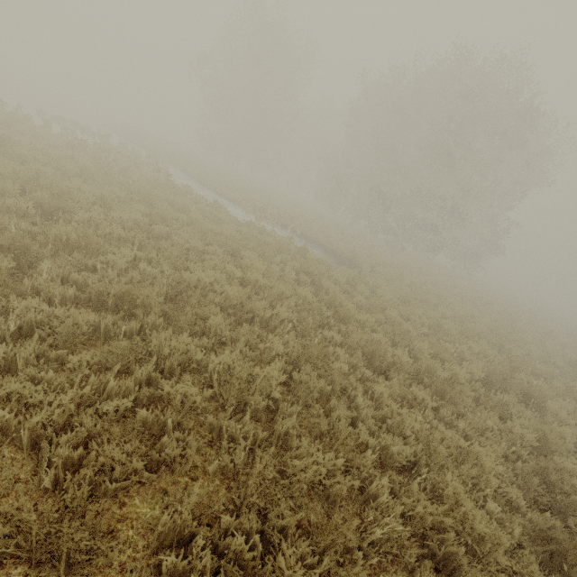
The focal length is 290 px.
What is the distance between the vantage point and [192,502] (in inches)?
98.7

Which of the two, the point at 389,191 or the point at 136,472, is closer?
the point at 136,472

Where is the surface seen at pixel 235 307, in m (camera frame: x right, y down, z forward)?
(-1.12, 0.41, 6.14)

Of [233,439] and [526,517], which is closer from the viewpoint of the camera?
[233,439]

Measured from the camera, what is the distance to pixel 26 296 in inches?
153

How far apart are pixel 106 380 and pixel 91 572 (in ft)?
5.70

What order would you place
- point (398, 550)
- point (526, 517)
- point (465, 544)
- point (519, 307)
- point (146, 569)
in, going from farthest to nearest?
point (519, 307), point (526, 517), point (465, 544), point (398, 550), point (146, 569)

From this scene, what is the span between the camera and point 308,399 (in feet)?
15.2

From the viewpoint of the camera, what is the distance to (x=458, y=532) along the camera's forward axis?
146 inches

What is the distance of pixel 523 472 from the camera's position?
5.10m

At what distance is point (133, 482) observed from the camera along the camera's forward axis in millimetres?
2697

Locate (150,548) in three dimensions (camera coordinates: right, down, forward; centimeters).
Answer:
(-116, 219, 243)

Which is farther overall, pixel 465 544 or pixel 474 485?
pixel 474 485

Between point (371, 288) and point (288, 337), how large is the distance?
7272mm

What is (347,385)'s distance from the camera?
17.6 feet

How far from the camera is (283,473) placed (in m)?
3.52

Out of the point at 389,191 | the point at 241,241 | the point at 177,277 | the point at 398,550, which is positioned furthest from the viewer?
the point at 389,191

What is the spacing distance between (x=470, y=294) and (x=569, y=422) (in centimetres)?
1722
